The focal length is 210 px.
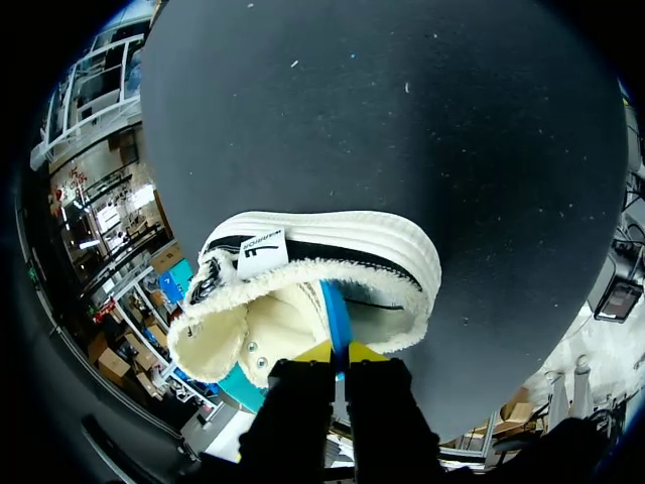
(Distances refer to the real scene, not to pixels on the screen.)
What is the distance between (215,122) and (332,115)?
5.25 inches

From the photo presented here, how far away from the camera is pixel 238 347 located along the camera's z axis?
152mm

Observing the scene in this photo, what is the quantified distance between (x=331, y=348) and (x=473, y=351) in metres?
0.14

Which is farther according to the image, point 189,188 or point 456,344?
point 189,188

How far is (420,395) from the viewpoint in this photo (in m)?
0.23

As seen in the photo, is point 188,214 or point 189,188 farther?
point 188,214

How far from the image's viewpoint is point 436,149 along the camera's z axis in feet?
0.29

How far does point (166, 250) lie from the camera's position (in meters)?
1.28

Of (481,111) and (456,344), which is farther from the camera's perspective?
(456,344)

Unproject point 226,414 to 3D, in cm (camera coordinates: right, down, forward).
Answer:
(-183.3, 260.6, 242.3)

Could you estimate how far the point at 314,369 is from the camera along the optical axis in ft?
0.24

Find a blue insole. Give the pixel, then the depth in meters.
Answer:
[335,310], 0.101 meters

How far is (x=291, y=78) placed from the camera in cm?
9.8

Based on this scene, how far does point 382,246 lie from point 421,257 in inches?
0.88

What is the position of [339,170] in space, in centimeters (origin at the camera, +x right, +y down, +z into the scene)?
(0.1, -5.4, 12.4)

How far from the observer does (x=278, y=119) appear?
12.1 centimetres

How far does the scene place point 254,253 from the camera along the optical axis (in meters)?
0.12

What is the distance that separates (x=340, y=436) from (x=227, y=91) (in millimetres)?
1547
